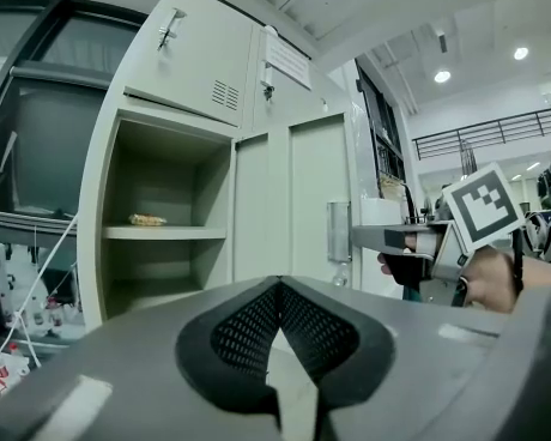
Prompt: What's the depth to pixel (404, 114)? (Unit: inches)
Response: Estimated at 169.8 inches.

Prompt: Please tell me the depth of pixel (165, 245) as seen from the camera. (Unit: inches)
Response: About 25.8 inches.

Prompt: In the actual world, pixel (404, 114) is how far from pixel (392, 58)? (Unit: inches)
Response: approx 78.0 inches

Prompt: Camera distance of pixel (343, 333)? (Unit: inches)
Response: I'd say 2.7 inches.

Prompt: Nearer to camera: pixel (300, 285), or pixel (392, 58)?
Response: Closer: pixel (300, 285)

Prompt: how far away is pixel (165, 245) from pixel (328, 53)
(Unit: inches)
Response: Straight line: 73.9 inches.

